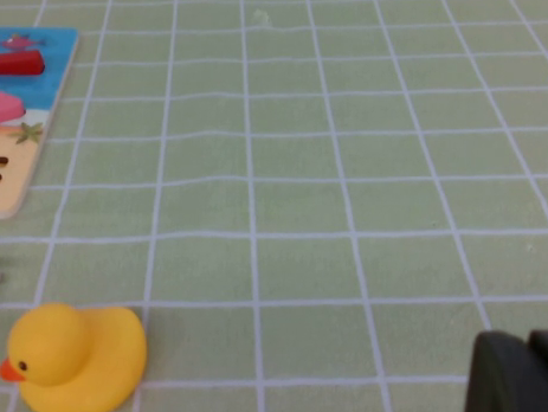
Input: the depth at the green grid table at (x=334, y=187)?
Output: About 405 millimeters
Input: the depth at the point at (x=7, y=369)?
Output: About 292 millimeters
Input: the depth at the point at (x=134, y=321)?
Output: About 308 millimeters
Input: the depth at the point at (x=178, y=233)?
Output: About 374 millimeters
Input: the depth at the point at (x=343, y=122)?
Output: About 446 millimeters
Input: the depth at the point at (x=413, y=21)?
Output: About 533 millimeters
